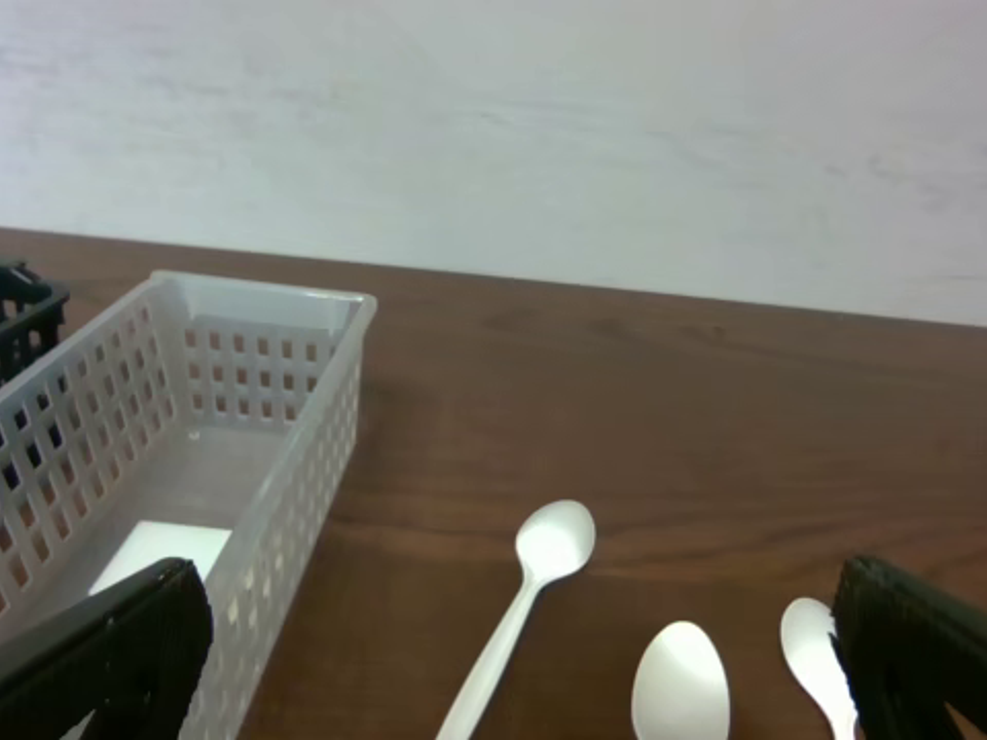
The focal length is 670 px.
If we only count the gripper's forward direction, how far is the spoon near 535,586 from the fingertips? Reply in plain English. Moving straight along its axis, the tool tip reaches the level of the spoon near 535,586 after 16.8 centimetres.
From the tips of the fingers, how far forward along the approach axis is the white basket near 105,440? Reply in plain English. In the pointing direction, the distance still to close between the jaws and the white basket near 105,440 is 22.0 centimetres.
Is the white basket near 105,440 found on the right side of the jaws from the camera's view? no
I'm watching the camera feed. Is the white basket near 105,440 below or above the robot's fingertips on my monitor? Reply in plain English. The white basket near 105,440 appears above the robot's fingertips in the 2D image.
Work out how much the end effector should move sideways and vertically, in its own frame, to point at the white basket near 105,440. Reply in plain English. The sideways and vertical offset from the gripper's axis to the white basket near 105,440 is 20.7 centimetres to the left and 10.4 centimetres down.
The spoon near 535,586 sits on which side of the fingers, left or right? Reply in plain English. With respect to the fingers, the spoon near 535,586 is located on the right.
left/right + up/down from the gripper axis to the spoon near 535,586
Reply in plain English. In the tool frame, pointing the fingers straight at the spoon near 535,586 calls for a shift of 1.2 centimetres to the right and 15.1 centimetres down.
